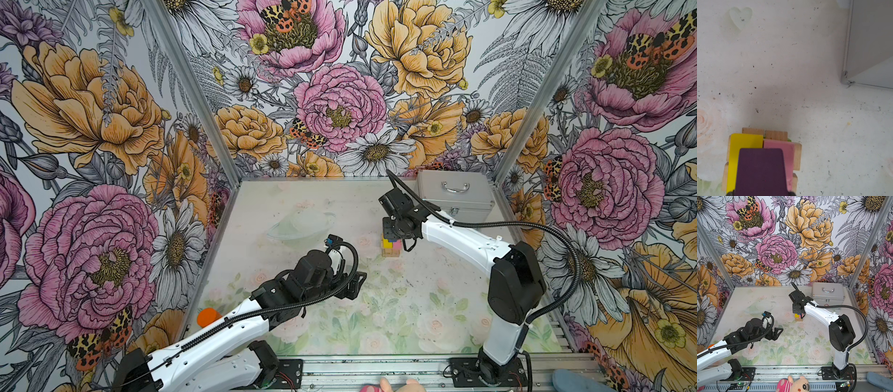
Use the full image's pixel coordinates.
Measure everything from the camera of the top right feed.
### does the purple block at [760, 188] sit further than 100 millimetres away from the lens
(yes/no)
no

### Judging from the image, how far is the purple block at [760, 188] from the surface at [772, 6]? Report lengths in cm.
approx. 23.3 centimetres

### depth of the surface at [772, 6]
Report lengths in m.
approx. 0.238 metres

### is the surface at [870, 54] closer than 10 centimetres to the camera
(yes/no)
no

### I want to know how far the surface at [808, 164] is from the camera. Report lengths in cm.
approx. 21.7 centimetres

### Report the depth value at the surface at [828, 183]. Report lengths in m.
approx. 0.219 metres

